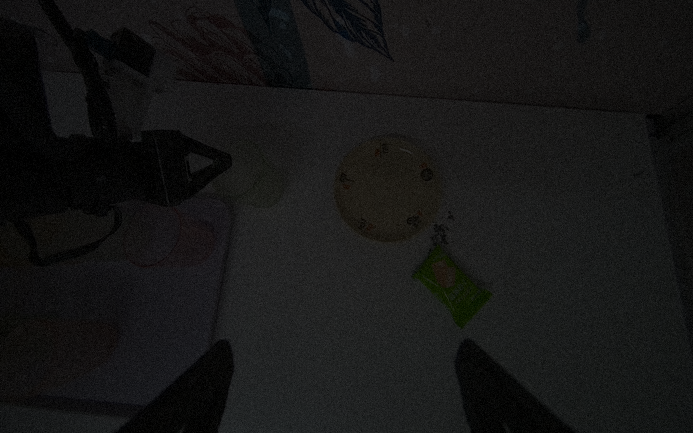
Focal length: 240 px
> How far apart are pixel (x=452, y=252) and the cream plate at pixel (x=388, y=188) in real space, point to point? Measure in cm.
Somewhere around 12.0 centimeters.
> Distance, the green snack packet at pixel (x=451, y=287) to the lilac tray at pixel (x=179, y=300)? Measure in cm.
Somewhere around 36.8 centimeters.
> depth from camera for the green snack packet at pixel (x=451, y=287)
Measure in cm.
Depth: 29.9 centimeters.
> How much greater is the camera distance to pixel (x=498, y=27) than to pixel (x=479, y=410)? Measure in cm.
Roughly 23.0 centimeters farther from the camera.
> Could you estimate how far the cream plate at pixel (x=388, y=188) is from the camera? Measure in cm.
Its depth is about 35.9 centimeters.
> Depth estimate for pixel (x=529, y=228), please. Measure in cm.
Close to 32.7 centimeters.
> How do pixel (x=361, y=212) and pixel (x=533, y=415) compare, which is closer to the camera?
Pixel (x=533, y=415) is nearer the lens.
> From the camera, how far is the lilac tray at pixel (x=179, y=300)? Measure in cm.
The camera is 34.2 centimeters from the lilac tray at pixel (x=179, y=300).
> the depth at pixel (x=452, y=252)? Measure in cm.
32.8 centimeters.
